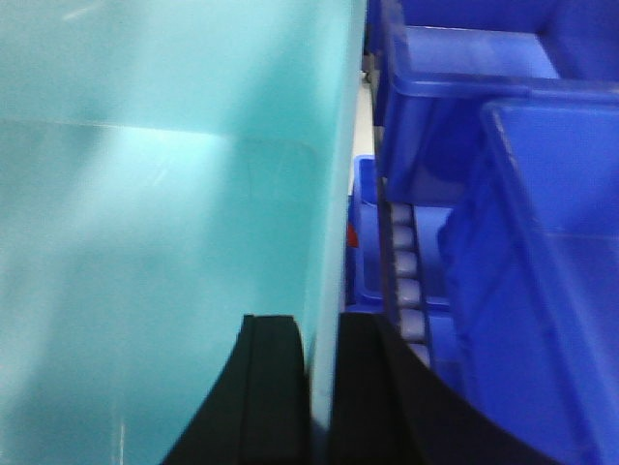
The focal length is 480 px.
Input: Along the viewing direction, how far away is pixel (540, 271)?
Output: The camera is 29.1 cm from pixel (540, 271).
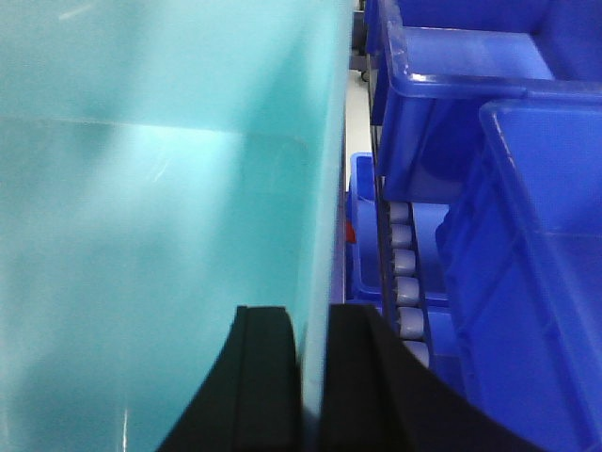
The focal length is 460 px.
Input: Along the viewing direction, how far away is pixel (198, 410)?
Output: The camera is 7.8 cm from pixel (198, 410).
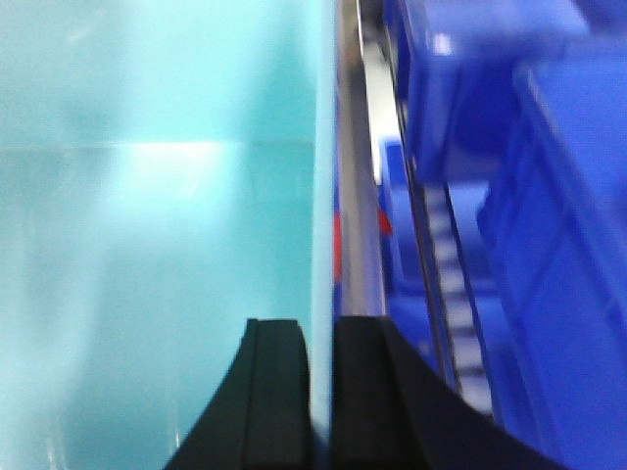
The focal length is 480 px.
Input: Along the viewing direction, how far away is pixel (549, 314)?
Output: The camera is 35.4 cm from pixel (549, 314).
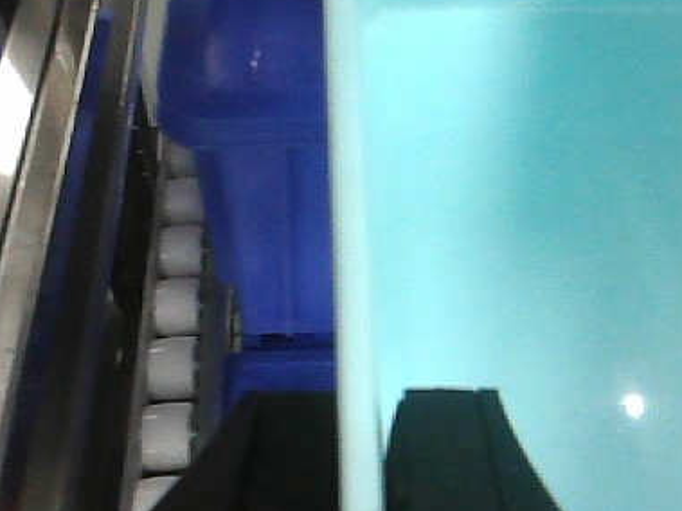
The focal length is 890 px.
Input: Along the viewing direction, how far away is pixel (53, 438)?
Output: The camera is 44.0 cm from pixel (53, 438).
